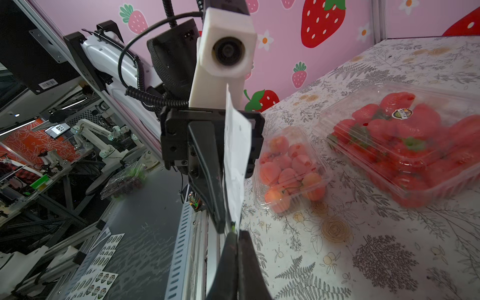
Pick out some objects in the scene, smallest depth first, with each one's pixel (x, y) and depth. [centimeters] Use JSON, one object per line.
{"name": "red strawberry", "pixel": [392, 102], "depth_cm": 28.7}
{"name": "red strawberry", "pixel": [364, 115], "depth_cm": 30.9}
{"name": "clear plastic grape container", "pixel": [132, 178], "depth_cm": 70.7}
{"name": "red strawberry", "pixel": [299, 77], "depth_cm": 71.9}

